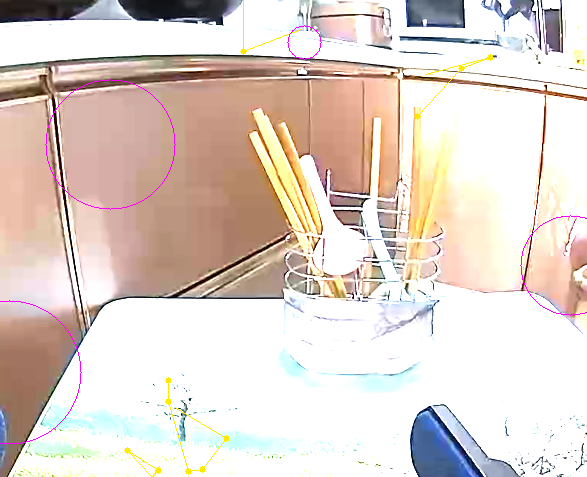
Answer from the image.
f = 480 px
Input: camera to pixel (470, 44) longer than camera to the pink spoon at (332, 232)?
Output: yes
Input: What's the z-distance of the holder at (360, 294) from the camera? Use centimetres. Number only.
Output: 42.8
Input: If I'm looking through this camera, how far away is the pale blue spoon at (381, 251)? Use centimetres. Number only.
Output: 44.4
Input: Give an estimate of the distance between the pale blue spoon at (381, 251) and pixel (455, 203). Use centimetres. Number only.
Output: 105.9
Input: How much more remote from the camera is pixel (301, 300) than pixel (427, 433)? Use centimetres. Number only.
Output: 32.4
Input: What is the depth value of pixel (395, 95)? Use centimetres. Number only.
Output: 135.7
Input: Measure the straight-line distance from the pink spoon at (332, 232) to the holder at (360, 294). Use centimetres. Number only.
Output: 6.1
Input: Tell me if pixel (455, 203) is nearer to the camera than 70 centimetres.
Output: no
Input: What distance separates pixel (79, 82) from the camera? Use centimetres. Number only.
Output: 47.1
